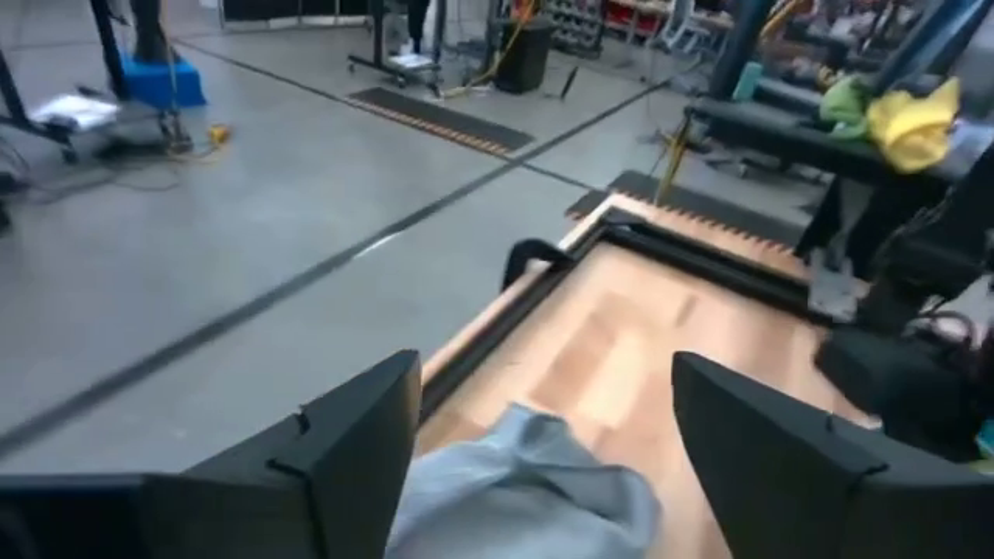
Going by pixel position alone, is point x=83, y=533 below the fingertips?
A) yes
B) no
A) yes
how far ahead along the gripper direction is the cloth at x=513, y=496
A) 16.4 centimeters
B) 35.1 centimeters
A) 16.4 centimeters
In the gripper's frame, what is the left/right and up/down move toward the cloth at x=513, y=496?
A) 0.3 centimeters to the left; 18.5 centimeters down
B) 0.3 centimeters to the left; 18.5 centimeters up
A) 0.3 centimeters to the left; 18.5 centimeters down
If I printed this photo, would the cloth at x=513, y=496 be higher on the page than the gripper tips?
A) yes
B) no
B) no
